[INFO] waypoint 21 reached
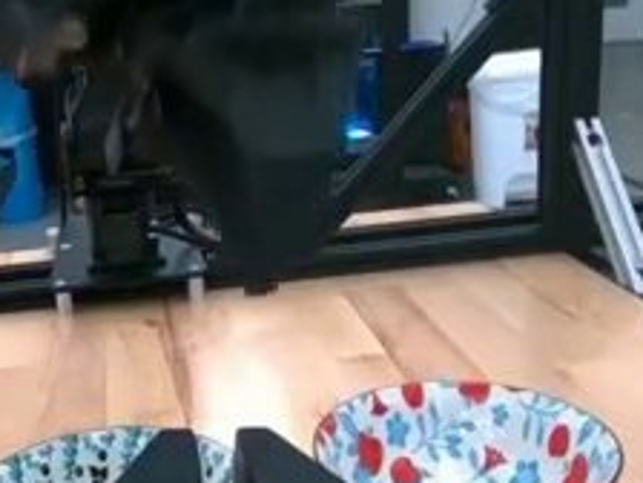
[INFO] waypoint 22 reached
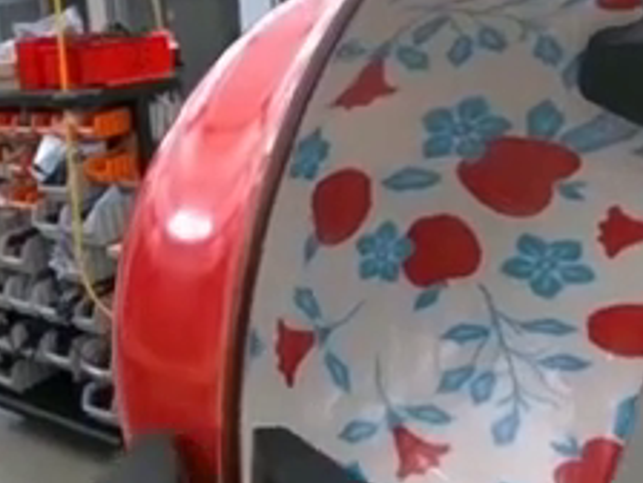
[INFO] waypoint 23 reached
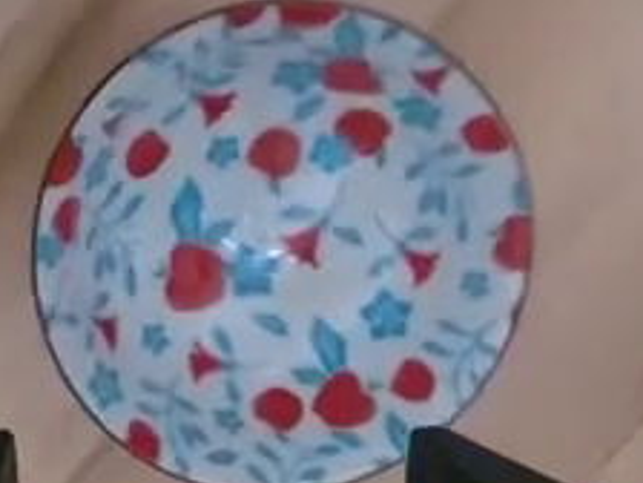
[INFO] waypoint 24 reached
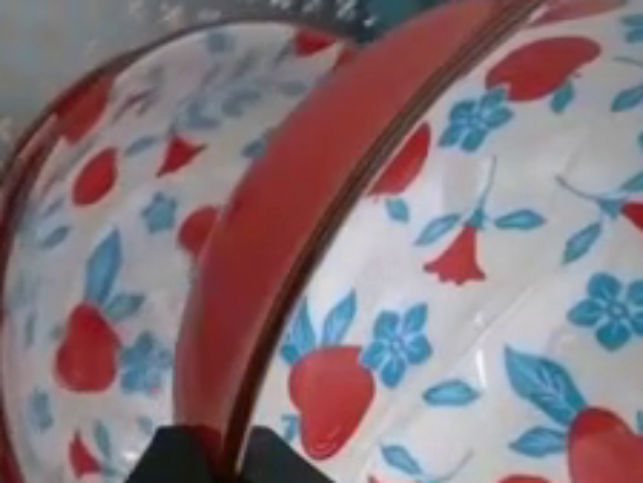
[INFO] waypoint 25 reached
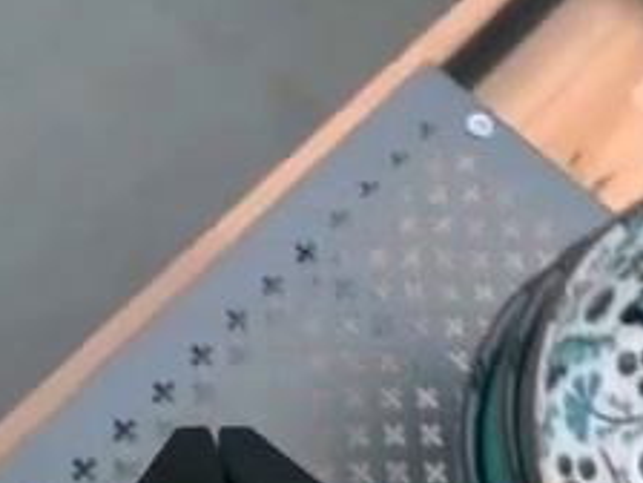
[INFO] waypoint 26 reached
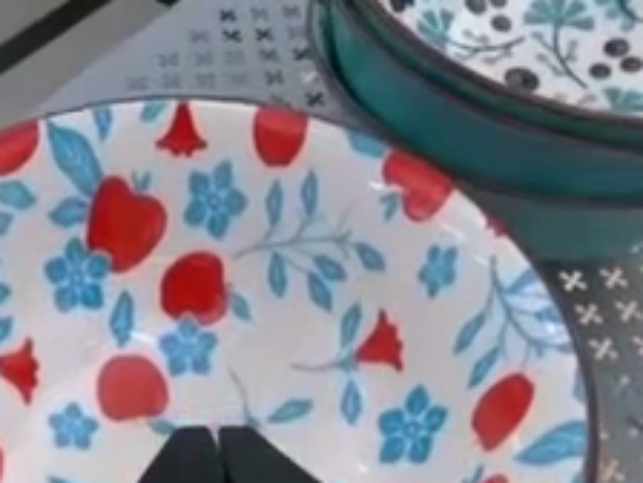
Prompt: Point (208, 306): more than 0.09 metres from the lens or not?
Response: yes

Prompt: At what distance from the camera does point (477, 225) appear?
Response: roughly 0.169 metres

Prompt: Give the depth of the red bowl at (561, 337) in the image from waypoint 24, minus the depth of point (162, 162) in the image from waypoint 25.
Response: -1.237 metres

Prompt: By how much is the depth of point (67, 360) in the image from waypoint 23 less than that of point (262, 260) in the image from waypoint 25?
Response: 0.074 metres

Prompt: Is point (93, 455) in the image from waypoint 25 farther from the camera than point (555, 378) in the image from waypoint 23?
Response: no

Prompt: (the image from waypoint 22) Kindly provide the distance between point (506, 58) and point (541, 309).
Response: roughly 0.047 metres

